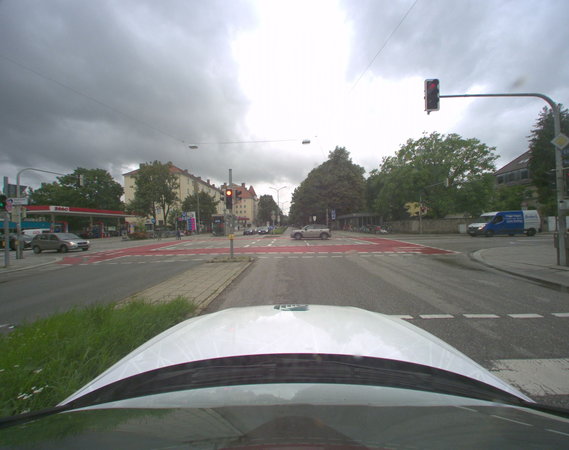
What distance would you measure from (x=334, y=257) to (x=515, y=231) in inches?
843

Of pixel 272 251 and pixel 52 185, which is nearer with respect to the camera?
pixel 272 251

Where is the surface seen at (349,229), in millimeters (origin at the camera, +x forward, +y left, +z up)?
(36297, -10457, -988)

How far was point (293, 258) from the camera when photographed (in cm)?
993

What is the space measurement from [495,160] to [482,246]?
1915 cm

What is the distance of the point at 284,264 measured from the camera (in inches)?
325

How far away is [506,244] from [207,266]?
18006 millimetres

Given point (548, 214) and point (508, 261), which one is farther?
point (548, 214)

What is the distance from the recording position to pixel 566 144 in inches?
265

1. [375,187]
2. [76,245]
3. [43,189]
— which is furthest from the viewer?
[43,189]

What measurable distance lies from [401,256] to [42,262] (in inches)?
682

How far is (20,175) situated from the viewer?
12.7 meters

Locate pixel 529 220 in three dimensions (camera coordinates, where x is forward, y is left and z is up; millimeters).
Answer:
(19909, -22531, 333)

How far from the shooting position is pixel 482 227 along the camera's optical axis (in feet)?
66.6

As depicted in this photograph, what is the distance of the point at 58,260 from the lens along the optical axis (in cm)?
1143

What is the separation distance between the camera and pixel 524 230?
65.0 ft

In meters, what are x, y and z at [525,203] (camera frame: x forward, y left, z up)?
(25.46, -28.36, 2.37)

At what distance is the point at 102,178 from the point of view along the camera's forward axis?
57240mm

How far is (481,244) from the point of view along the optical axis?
553 inches

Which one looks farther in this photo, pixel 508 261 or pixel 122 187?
pixel 122 187

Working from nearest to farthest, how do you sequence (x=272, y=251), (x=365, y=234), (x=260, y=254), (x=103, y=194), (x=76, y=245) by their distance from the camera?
(x=260, y=254), (x=272, y=251), (x=76, y=245), (x=365, y=234), (x=103, y=194)

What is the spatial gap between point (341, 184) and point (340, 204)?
4.41 meters

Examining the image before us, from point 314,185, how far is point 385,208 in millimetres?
19823
